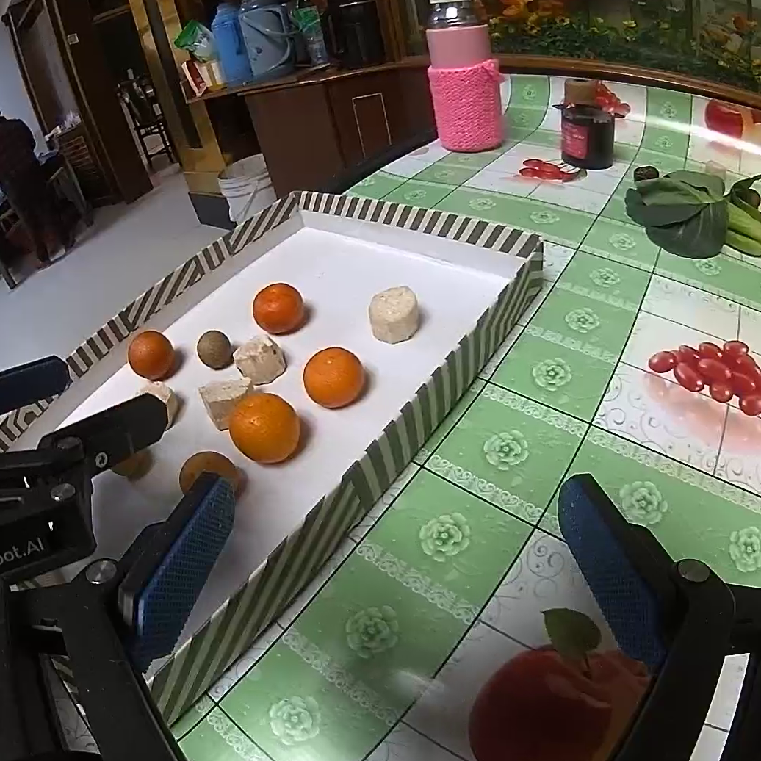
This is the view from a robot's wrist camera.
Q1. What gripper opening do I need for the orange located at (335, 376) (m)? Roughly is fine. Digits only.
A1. 0.03

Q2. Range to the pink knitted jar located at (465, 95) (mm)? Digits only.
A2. 414

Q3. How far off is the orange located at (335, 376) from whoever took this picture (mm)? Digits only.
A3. 215

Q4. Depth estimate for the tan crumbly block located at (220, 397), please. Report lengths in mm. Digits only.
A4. 221

